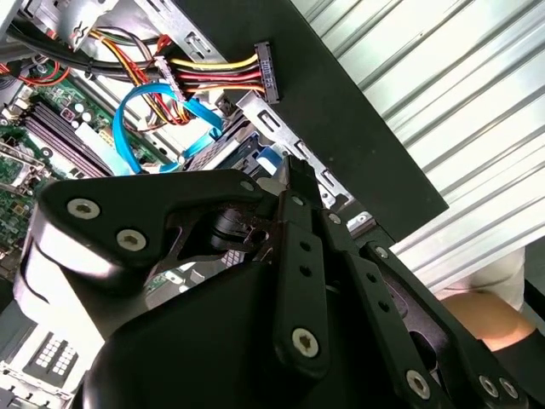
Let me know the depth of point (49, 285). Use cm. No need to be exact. Point (49, 285) sits about 7 centimeters away.
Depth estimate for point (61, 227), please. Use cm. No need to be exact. That's 7 centimeters.
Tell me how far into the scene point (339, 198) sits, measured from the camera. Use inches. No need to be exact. Around 8 inches.
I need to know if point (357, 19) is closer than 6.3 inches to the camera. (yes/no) No
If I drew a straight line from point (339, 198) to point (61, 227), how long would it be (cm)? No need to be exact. 16 centimeters or so.
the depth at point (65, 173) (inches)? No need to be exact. 14 inches or so.
